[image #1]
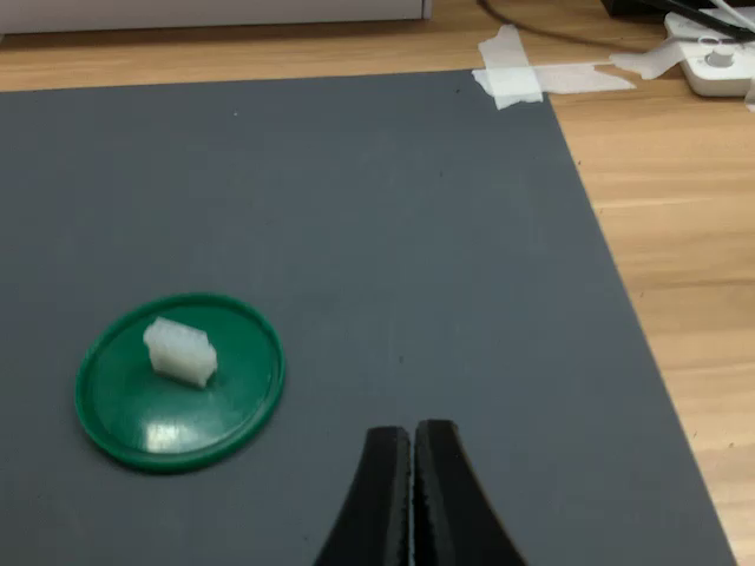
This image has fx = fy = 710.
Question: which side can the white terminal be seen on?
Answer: Left

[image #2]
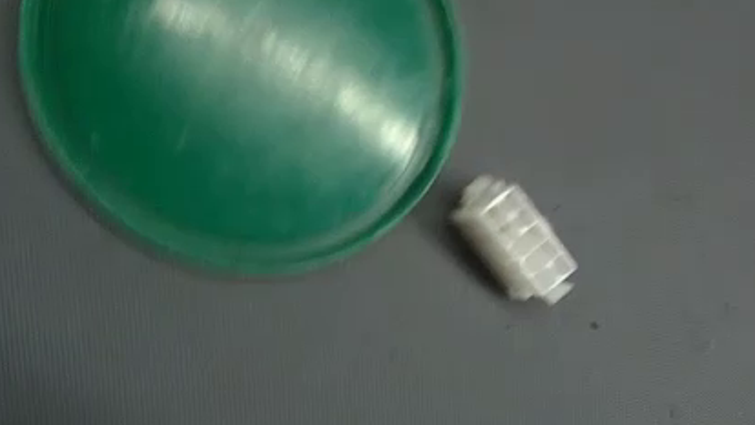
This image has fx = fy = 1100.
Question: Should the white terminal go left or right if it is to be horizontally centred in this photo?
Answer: Left

